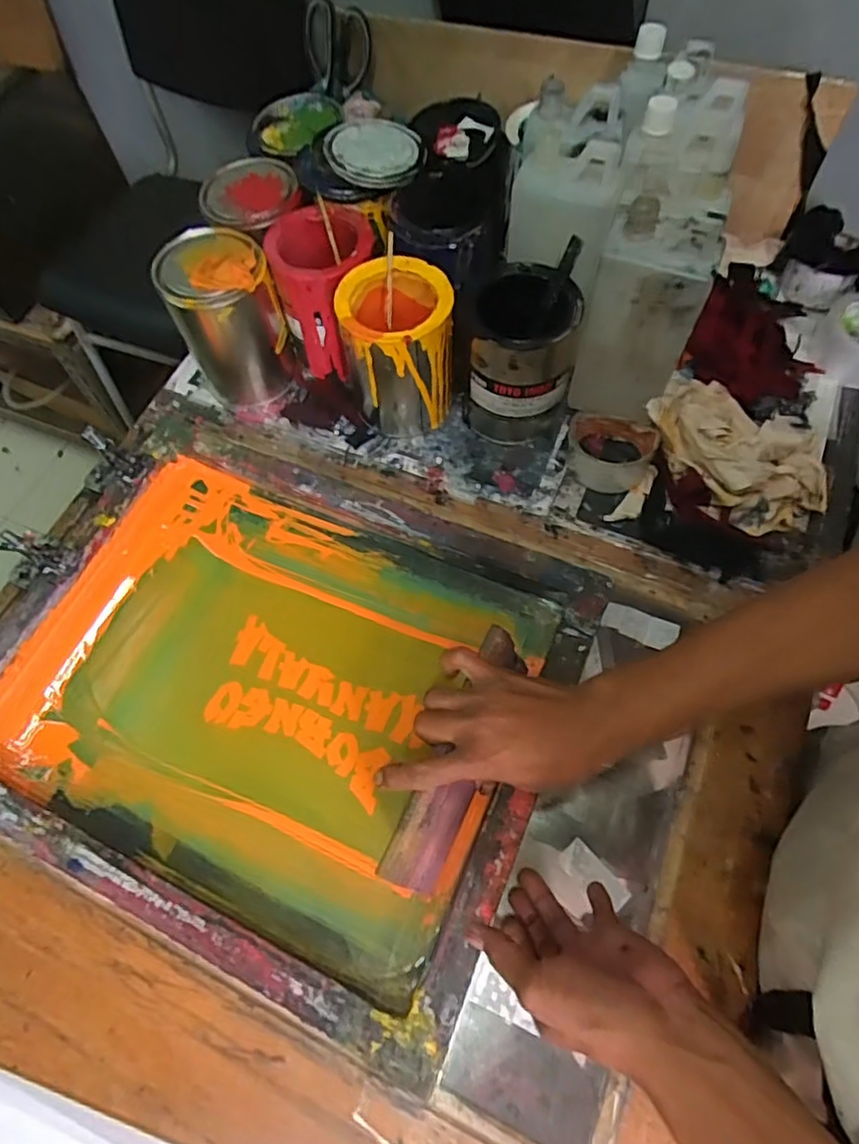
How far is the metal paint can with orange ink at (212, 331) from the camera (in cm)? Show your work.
Edges: (186, 231), (279, 401)
True span ≈ 21.3 cm
Apparent span = √((279 − 186)² + (401 − 231)²) = 194 px
Focal length ≈ 600 px
Distance from the camera = focal length × true span ÷ apparent span = 600 × 21.3 ÷ 194 = 65.9 cm
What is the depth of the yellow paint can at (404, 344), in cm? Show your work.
Edges: (393, 253), (393, 437)
True span ≈ 19.4 cm
Apparent span = 437 − 253 = 184 px
Distance from the camera = focal length × true span ÷ apparent span = 600 × 19.4 ÷ 184 = 63.3 cm
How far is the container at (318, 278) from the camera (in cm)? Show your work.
Edges: (347, 206), (312, 376)
True span ≈ 19.5 cm
Apparent span = √((347 − 312)² + (376 − 206)²) = 174 px
Distance from the camera = focal length × true span ÷ apparent span = 600 × 19.5 ÷ 174 = 67.2 cm
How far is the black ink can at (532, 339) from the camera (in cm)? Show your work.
Edges: (576, 236), (490, 440)
True span ≈ 22.9 cm
Apparent span = √((576 − 490)² + (440 − 236)²) = 221 px
Distance from the camera = focal length × true span ÷ apparent span = 600 × 22.9 ÷ 221 = 62.2 cm
